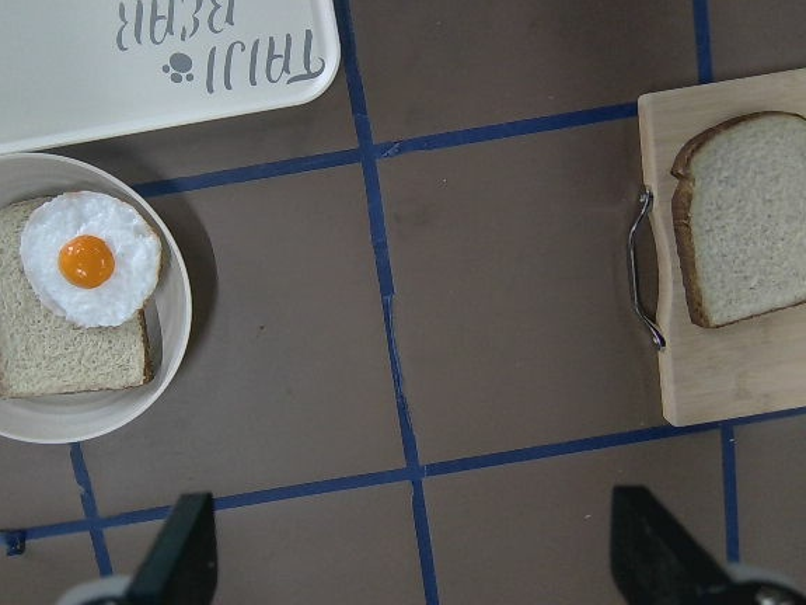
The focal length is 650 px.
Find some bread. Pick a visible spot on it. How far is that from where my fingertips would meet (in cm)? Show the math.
Where the fingertips would meet: pixel (408, 503), depth: about 16.0 cm
Bread: pixel (739, 201), depth: about 43.6 cm
Forward = object depth - fingertip depth = 43.6 - 16.0 = 27.6 cm
Right of the fingertips: about 24.2 cm
Down from the fingertips: about -10.2 cm
Distance = sqrt(forward^2 + right^2 + down^2) = sqrt(27.6^2 + 24.2^2 + (-10.2)^2) = 38.1 cm
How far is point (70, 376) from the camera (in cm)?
44.5
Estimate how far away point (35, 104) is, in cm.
43.5
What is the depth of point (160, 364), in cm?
45.4
